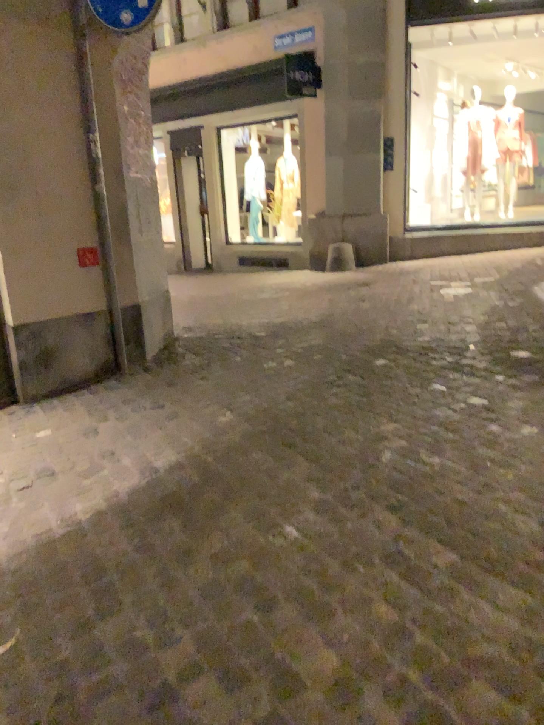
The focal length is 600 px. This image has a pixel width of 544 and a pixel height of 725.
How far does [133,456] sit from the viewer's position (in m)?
3.05

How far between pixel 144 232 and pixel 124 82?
40.6 inches

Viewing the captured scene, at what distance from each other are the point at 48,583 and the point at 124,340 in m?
2.42

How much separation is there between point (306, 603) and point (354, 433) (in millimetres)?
1158

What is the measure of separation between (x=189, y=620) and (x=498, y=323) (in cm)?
309

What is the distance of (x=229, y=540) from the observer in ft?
7.21

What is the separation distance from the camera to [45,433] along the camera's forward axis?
137 inches

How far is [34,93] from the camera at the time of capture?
3641mm

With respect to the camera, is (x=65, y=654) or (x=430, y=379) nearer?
(x=65, y=654)

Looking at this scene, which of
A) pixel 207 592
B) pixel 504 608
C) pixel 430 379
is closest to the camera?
pixel 504 608

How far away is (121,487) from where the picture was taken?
2748 millimetres

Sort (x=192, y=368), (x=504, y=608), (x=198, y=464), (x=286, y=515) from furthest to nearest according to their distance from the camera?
(x=192, y=368) → (x=198, y=464) → (x=286, y=515) → (x=504, y=608)

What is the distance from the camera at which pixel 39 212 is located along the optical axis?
12.4 feet

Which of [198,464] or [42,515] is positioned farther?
[198,464]

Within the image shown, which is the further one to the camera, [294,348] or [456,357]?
[294,348]

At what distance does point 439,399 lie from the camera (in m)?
3.16

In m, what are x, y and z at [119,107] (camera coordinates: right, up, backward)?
(-1.03, 1.67, -4.08)

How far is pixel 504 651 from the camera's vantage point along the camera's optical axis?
1598 millimetres

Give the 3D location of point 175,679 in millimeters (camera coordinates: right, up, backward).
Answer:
(-261, -893, -1652)

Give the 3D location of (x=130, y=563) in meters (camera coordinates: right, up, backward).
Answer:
(-0.51, -0.76, -2.18)

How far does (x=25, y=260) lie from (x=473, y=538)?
3.06m

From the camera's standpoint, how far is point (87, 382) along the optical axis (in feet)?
13.7

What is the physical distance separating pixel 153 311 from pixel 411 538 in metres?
3.10
